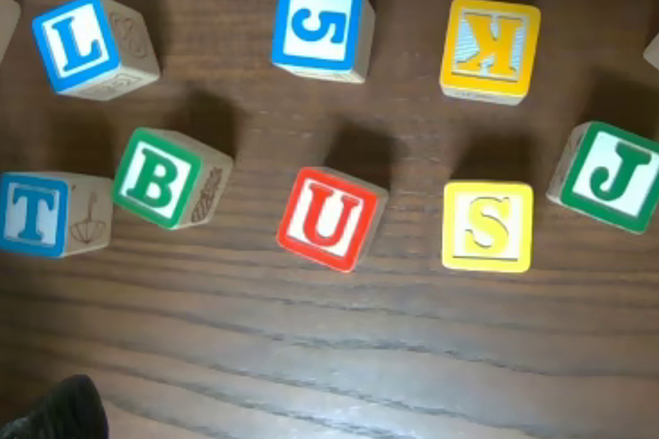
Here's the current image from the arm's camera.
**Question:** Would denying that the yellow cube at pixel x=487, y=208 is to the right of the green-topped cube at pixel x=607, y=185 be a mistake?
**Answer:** no

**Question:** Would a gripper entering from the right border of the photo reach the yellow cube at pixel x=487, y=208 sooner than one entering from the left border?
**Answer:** yes

